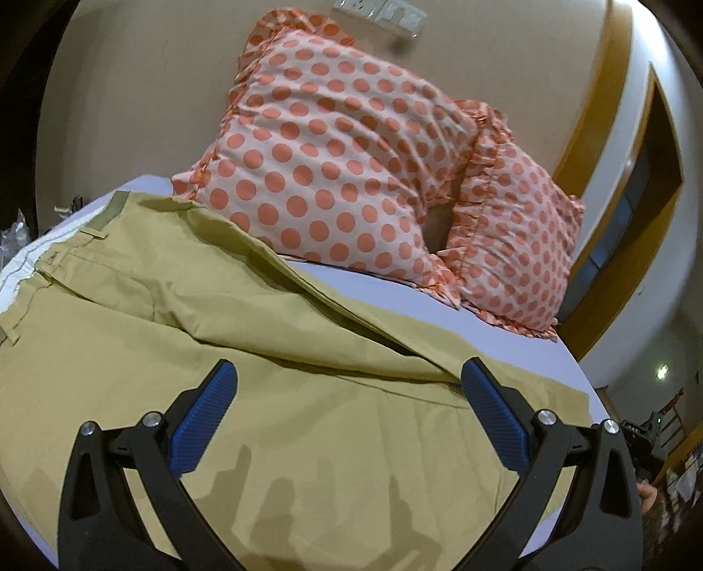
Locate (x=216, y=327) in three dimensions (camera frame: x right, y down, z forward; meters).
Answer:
(-0.108, 0.032, 0.198)

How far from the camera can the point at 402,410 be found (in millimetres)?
231

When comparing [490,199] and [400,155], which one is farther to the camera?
[490,199]

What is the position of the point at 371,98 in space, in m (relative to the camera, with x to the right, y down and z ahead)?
(0.033, -0.302, 0.351)

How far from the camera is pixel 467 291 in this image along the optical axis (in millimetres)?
481

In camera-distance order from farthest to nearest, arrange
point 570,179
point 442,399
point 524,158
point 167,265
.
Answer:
point 570,179 > point 524,158 > point 442,399 > point 167,265

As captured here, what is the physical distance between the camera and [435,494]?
0.166 metres

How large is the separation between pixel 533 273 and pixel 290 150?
500 mm

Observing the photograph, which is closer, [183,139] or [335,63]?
[335,63]

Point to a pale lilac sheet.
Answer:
(396, 286)

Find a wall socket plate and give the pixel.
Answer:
(382,11)

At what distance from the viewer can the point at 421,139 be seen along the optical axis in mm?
397

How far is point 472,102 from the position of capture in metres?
0.428

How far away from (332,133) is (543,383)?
0.532 metres

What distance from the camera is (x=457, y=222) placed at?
0.529 meters

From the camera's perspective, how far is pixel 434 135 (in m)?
0.400

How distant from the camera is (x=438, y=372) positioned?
27.2 centimetres

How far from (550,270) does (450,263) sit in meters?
0.243

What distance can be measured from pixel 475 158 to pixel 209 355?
56.1cm
